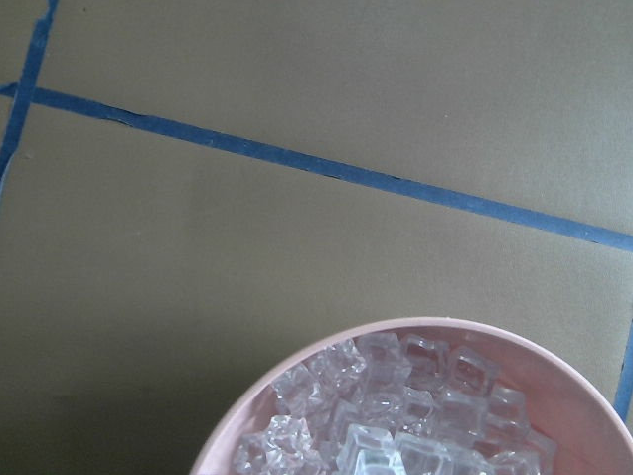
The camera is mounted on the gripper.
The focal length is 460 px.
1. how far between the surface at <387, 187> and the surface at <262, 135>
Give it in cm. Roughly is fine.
8 centimeters
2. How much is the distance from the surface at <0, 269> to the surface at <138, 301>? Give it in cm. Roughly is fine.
It comes to 8 centimeters.
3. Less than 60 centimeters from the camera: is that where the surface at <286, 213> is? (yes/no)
Yes.
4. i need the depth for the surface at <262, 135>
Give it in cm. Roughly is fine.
That's 28 centimeters.
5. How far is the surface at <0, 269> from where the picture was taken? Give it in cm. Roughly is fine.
Maybe 27 centimeters.
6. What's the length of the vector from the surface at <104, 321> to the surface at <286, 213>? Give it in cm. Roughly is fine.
13 centimeters
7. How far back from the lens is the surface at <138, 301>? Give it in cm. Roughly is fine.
Around 28 centimeters.
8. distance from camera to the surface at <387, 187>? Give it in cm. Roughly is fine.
Close to 28 centimeters.
